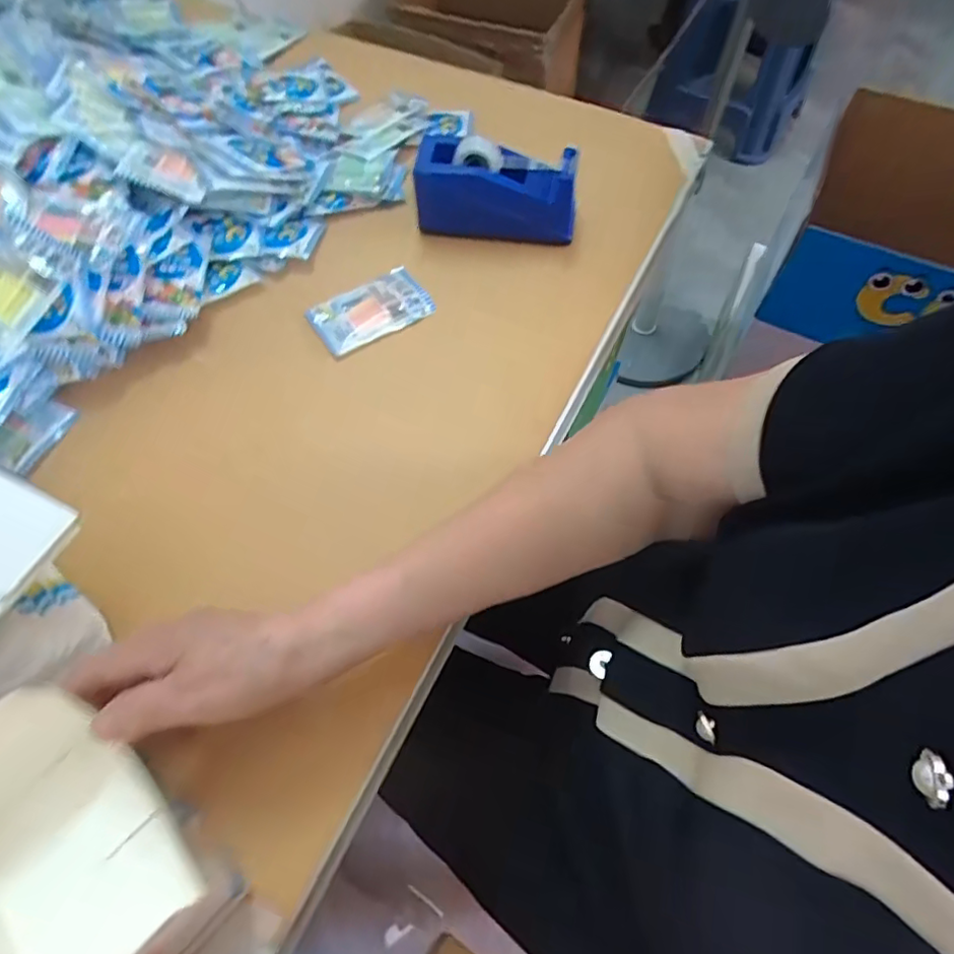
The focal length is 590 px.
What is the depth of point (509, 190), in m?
0.519
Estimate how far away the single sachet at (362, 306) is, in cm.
53.0
